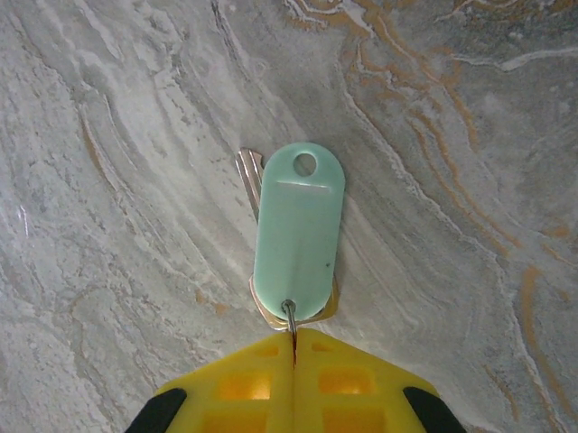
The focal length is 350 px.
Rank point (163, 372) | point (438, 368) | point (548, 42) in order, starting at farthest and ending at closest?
point (163, 372), point (438, 368), point (548, 42)

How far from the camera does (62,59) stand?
0.106m

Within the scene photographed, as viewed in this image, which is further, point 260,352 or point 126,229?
point 126,229

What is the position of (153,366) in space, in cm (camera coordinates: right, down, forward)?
(-4.7, 5.2, 12.1)

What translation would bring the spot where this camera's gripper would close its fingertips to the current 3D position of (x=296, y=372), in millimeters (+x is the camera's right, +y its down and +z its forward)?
(0, -5, -24)

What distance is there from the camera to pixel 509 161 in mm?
84

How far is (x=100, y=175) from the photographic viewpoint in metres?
0.111

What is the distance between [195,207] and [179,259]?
18 millimetres

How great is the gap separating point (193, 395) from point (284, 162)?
5.8 cm

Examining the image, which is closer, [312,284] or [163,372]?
[312,284]

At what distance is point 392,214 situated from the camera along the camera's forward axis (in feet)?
0.304

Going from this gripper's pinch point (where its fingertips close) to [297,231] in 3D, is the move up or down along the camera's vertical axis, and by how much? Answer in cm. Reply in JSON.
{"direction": "up", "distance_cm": 3.2}

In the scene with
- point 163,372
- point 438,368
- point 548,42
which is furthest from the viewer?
point 163,372

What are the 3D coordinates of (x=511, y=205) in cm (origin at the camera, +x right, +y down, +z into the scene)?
(5.4, -0.3, 8.6)

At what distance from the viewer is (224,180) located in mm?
102

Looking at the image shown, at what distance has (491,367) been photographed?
94 millimetres

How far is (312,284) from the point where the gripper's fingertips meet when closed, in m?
0.018

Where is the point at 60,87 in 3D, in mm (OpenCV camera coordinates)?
(-71, -40, 109)

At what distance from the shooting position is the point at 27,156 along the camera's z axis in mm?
117

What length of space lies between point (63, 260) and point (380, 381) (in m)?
0.112

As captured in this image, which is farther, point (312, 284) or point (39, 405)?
point (39, 405)

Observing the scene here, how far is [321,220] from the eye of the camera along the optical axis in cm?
9.3

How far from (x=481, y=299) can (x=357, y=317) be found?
33 mm

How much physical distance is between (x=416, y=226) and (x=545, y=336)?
0.142ft

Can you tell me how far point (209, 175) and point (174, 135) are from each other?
0.015m

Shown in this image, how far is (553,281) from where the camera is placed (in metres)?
0.087

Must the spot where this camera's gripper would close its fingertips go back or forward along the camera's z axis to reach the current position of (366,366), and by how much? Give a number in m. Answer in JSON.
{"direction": "back", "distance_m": 0.022}
